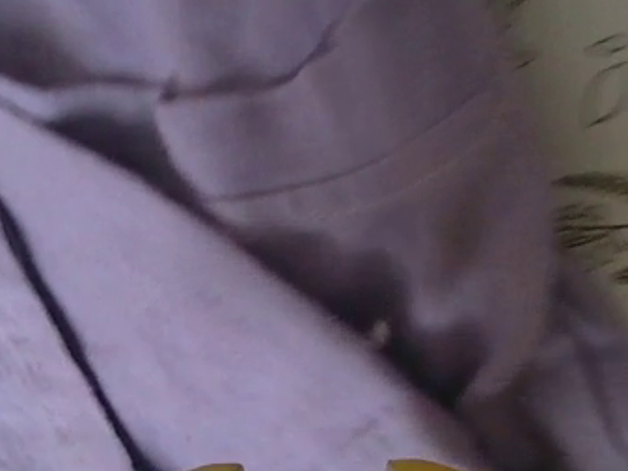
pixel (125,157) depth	13.6 cm
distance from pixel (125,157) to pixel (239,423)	5.5 cm
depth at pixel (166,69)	12.9 cm
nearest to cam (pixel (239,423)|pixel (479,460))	pixel (479,460)
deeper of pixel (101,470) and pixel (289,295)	pixel (101,470)
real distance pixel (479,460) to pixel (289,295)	4.0 cm
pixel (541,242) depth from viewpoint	10.4 cm
